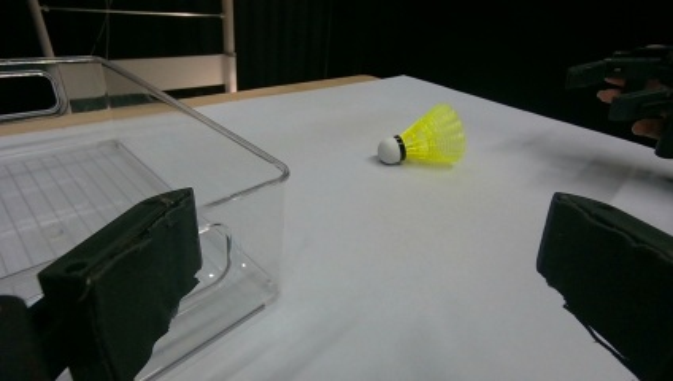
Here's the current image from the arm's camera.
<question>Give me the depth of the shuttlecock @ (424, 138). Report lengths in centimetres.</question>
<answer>34.6</answer>
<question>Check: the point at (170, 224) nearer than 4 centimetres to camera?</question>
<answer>No.</answer>
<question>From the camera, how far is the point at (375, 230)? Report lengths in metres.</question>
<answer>0.256</answer>
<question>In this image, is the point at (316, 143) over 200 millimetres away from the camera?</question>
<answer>Yes.</answer>
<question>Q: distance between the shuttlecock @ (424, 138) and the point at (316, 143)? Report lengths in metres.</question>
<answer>0.113</answer>
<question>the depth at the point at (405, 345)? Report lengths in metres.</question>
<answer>0.177</answer>
